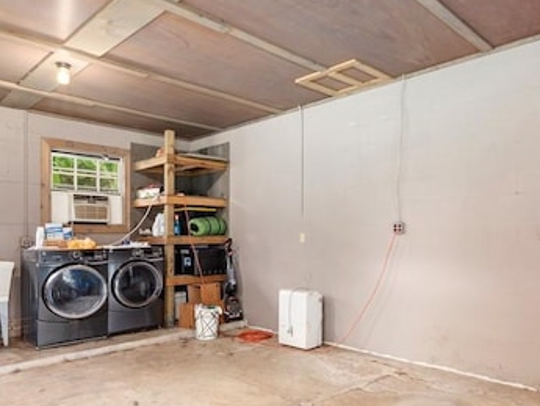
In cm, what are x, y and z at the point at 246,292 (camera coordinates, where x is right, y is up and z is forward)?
(-30, -121, 589)

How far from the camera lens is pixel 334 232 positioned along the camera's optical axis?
4865 millimetres

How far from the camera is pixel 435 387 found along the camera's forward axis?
3.33m

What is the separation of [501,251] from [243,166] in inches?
137

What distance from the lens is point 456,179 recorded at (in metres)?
3.85

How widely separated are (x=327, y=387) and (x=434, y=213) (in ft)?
5.95

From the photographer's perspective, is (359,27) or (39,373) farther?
(39,373)

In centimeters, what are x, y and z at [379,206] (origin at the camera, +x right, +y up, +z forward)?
(112, -5, 443)

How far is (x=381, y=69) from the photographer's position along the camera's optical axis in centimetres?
410

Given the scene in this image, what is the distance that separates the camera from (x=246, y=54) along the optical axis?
12.5 feet

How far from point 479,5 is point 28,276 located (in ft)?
16.0

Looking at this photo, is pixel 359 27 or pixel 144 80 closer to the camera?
pixel 359 27

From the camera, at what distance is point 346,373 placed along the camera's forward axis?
376 cm

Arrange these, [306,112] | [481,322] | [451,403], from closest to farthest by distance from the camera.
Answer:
[451,403] → [481,322] → [306,112]

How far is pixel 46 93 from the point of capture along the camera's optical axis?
483 cm

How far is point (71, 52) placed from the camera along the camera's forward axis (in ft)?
12.5

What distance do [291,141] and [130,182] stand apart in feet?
7.76

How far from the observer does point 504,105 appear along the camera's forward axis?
11.7 feet

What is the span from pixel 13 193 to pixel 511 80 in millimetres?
5256

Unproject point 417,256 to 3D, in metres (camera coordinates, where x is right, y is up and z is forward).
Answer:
(1.39, -0.51, 4.08)

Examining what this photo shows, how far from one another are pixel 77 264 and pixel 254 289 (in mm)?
2122

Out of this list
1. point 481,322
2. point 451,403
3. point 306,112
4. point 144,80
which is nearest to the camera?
point 451,403

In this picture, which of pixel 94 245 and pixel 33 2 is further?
pixel 94 245
